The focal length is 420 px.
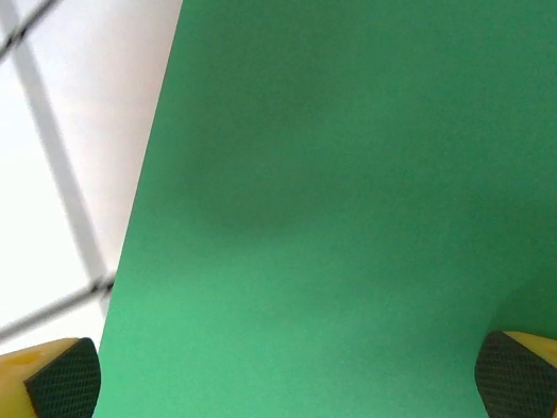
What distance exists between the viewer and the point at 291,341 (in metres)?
0.12

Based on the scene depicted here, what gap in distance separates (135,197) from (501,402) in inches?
4.34

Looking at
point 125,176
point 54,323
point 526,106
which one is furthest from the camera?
point 54,323

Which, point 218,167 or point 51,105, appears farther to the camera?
point 51,105

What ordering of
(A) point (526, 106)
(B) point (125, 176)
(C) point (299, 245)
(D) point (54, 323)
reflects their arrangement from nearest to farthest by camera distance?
1. (A) point (526, 106)
2. (C) point (299, 245)
3. (B) point (125, 176)
4. (D) point (54, 323)

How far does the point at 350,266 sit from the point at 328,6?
65 mm

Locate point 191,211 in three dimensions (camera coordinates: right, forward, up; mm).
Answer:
(-25, 123, -1)

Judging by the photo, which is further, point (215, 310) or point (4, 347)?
point (4, 347)

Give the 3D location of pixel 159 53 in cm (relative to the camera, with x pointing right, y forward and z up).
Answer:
(-3.6, 12.6, 4.7)

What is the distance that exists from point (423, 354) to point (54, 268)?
0.436 feet

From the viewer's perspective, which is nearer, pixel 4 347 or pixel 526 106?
pixel 526 106

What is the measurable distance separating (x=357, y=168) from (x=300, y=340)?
0.159ft

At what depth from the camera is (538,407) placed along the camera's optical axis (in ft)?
0.24

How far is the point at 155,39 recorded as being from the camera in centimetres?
12.7

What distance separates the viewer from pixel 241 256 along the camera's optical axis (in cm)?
11.9

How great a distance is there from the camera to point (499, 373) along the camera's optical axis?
87 mm

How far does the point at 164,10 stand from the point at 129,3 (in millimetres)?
15

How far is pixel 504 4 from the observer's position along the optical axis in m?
0.09

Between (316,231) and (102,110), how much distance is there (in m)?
0.08

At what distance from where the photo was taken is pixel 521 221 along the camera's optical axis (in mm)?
89

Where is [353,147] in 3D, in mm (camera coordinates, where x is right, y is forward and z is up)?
(18, 103, 15)

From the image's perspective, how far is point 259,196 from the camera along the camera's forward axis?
0.12 m

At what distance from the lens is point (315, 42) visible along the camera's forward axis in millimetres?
105
